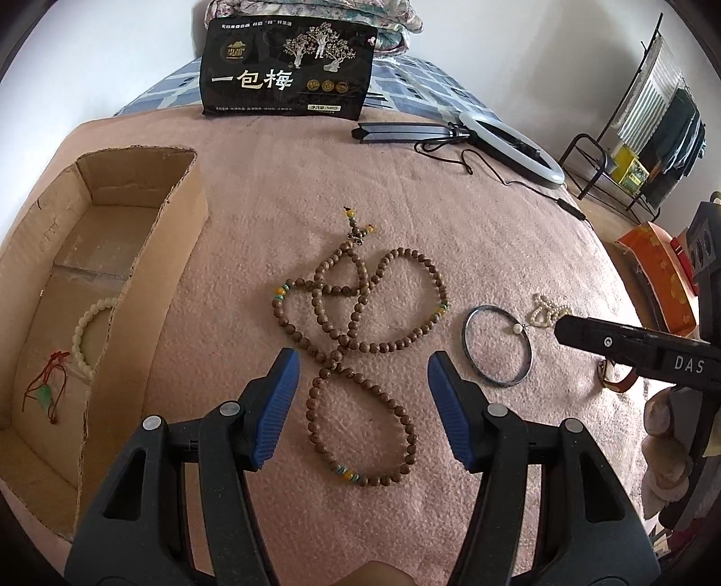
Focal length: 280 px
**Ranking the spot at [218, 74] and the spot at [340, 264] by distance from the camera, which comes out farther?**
spot at [218, 74]

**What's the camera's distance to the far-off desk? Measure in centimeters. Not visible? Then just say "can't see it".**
can't see it

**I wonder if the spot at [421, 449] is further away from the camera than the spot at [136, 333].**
Yes

